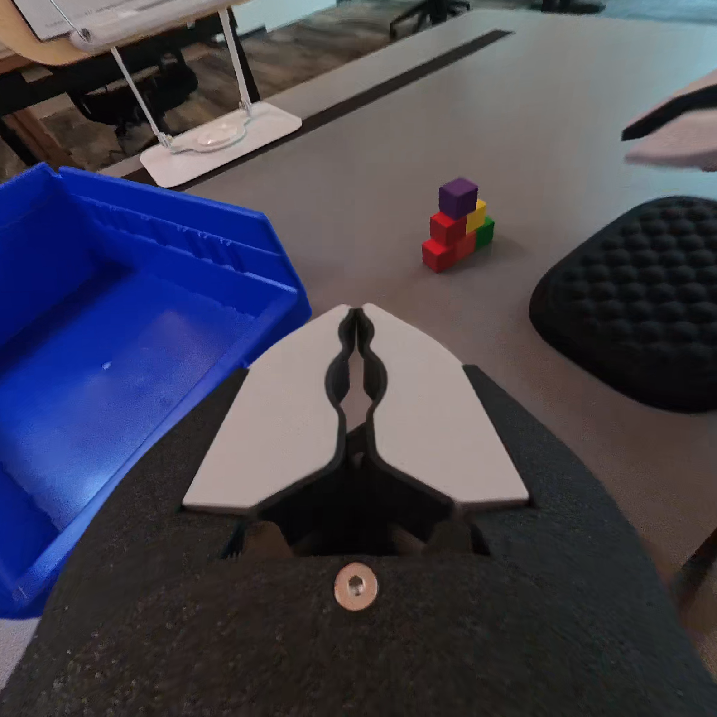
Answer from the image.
How far is the purple cube at pixel (458, 196) from where the picture was taken? Measure in centimetres. Format: JSON

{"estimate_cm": 25.3}

How far away from the viewer does the point at (68, 384) sit? Measure in centimetres. Format: JSON

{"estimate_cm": 29.7}

I need to know if the grey table at pixel (393, 143) is closer than 20 centimeters to the camera. Format: JSON

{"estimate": false}

